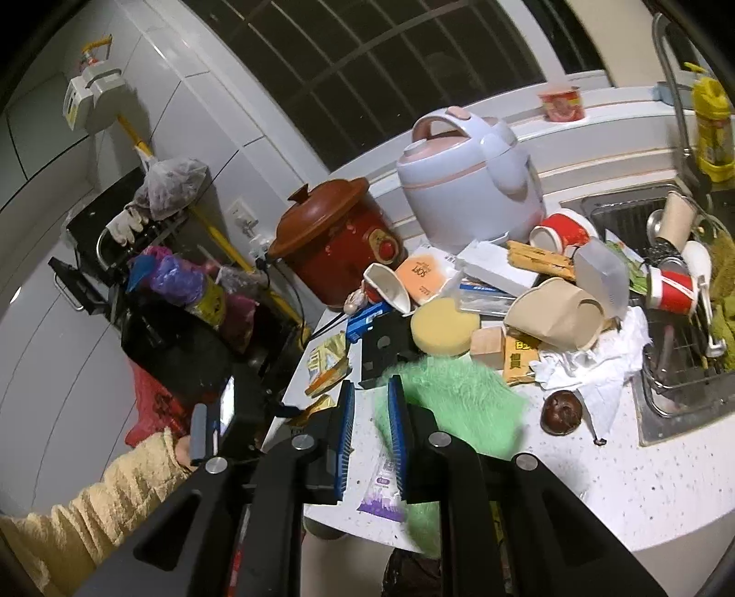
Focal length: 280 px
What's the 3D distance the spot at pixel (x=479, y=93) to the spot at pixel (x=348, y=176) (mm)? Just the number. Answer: 444
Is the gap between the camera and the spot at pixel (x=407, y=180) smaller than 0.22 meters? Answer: nope
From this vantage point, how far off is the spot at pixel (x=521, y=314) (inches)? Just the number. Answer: 10.2
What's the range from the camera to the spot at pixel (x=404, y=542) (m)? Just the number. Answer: 0.210
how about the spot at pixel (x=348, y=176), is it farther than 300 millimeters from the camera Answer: yep
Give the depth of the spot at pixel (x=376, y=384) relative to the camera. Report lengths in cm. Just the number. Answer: 37.4
